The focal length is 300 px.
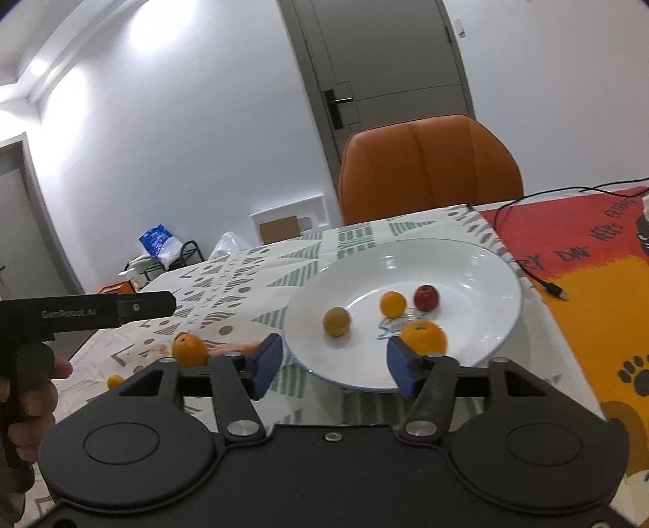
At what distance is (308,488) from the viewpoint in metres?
0.041

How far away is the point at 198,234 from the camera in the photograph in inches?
75.10

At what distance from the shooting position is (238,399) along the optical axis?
67 mm

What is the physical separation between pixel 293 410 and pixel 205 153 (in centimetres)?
182.8

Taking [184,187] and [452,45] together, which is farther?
[184,187]

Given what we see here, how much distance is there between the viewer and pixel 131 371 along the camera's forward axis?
1.033 feet

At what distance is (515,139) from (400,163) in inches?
30.99

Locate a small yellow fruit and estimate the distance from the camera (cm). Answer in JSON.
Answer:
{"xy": [392, 304], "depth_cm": 26.9}

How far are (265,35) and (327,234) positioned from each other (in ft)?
5.021

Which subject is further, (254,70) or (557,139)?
(254,70)

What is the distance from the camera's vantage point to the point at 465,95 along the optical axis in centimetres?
138.4

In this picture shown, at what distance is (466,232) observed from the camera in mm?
385

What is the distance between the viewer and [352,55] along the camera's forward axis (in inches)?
53.25

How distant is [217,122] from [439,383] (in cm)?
188.6

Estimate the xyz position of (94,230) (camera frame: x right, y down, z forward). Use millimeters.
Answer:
(-2011, -315, 1953)

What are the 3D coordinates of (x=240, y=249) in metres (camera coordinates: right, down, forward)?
(-0.546, -0.111, 1.730)

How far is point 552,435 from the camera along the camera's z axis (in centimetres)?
4.4

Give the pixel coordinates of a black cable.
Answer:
[553, 289]

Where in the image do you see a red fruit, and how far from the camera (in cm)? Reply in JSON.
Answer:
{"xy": [426, 297], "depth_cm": 26.6}

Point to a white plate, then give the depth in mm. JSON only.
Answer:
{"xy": [478, 259], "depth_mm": 271}

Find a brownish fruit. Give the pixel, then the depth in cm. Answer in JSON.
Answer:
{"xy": [335, 321], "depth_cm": 26.9}

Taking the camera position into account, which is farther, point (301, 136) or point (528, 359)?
point (301, 136)

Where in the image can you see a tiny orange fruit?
(114, 381)
